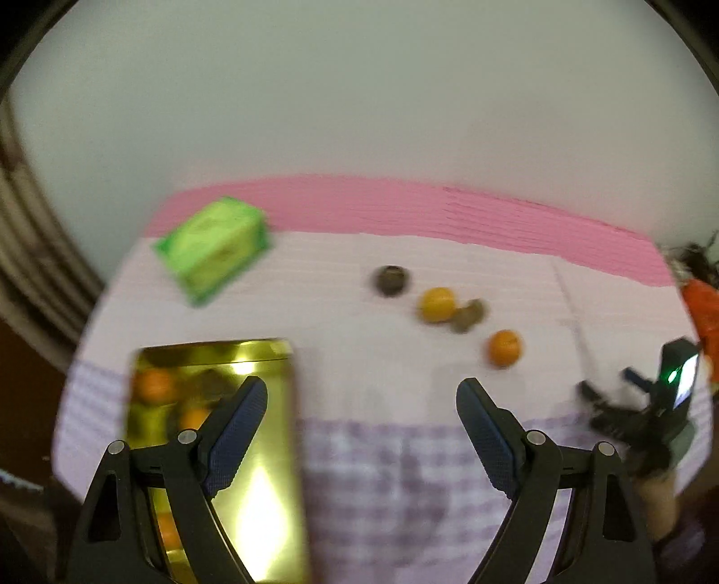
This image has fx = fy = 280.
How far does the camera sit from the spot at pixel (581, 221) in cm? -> 42.7
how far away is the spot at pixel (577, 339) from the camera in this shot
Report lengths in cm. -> 28.1
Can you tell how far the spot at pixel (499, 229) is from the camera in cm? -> 39.6
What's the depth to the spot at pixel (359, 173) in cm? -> 45.7
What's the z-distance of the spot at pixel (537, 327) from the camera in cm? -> 29.7
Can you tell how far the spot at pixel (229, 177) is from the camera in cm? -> 46.4
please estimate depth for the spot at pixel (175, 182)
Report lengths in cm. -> 45.9
